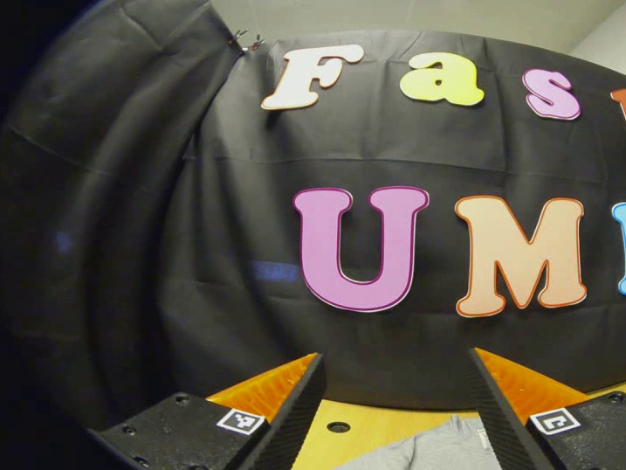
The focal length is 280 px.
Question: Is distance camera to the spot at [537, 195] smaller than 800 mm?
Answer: Yep

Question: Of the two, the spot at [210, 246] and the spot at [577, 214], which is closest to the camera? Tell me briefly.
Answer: The spot at [577, 214].

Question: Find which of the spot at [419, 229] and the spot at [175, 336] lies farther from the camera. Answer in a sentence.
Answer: The spot at [175, 336] is the farther one.

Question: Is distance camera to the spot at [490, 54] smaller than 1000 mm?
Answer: Yep

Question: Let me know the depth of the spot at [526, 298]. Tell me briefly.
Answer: Somewhere near 439 mm.

